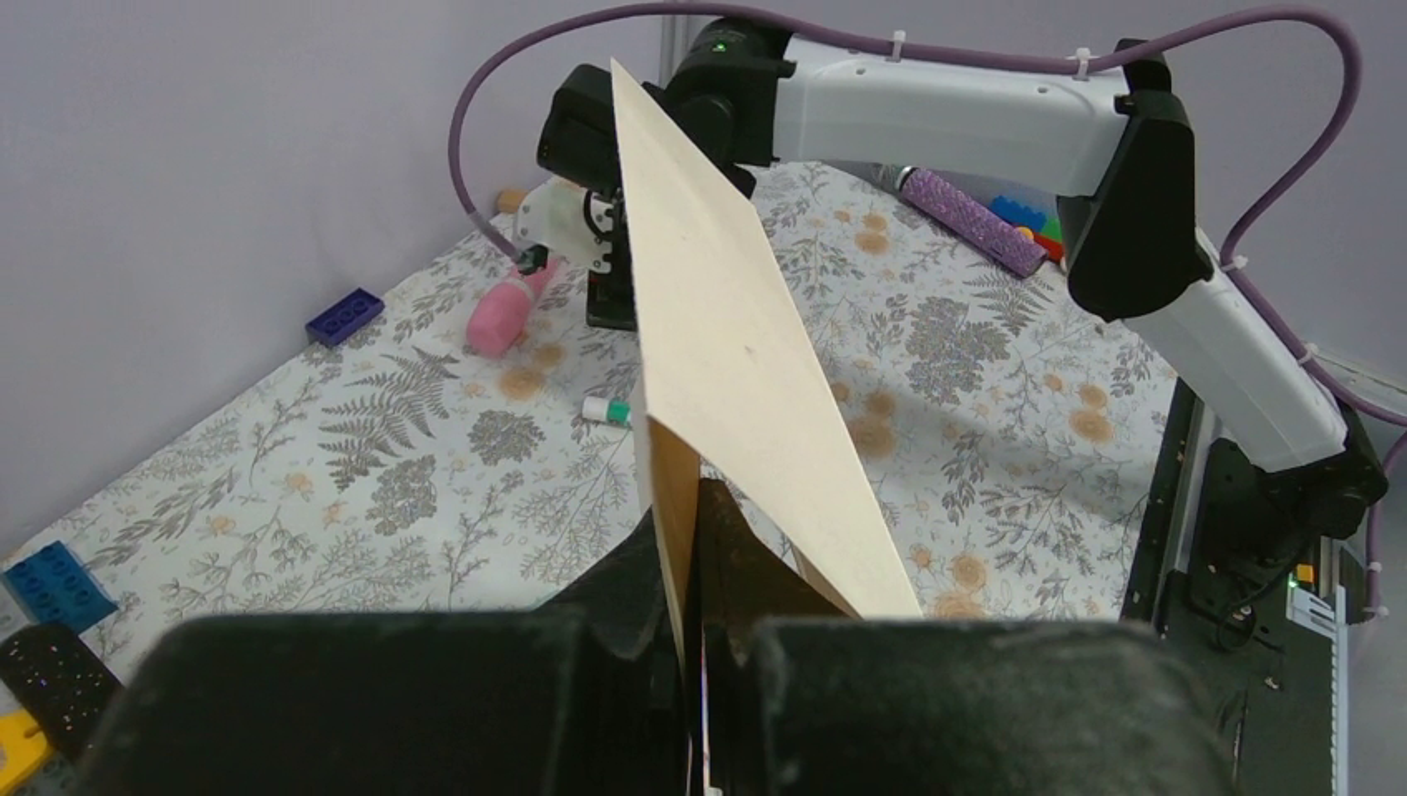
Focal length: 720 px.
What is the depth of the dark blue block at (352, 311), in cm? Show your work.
Actual span ≈ 6.8 cm
Endpoints: (313, 340), (375, 296)
Span in pixels = √((375 − 313)² + (340 − 296)²) = 76 px
Depth = focal length × actual span / span in pixels = 720 × 6.8 / 76 = 64.4 cm
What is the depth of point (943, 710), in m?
0.031
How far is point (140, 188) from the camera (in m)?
0.463
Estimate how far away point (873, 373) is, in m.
0.686
